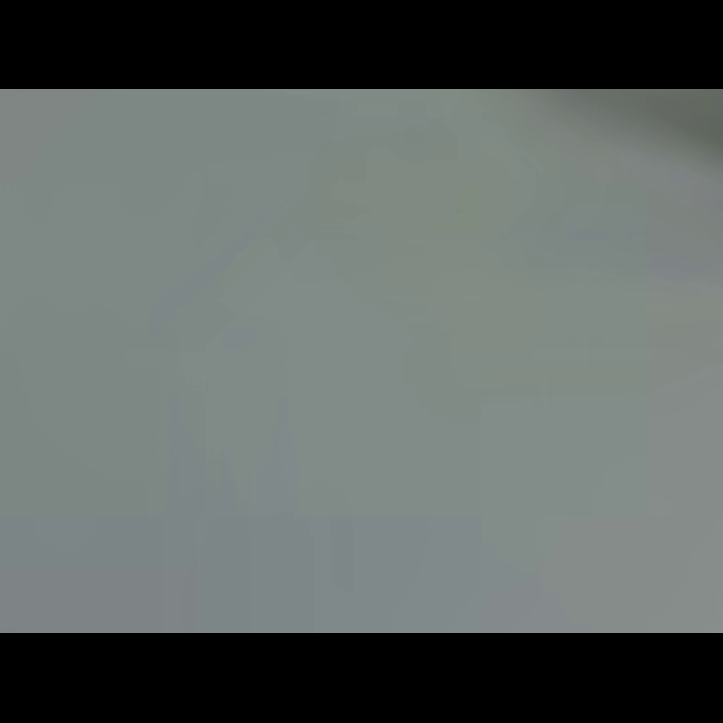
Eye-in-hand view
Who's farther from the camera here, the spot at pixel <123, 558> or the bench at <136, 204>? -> the bench at <136, 204>
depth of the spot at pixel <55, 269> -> 402mm
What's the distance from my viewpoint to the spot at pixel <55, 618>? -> 343mm
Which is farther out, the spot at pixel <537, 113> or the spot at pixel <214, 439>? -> the spot at pixel <537, 113>
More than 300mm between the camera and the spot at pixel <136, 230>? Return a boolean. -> true
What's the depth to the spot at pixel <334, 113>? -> 436mm
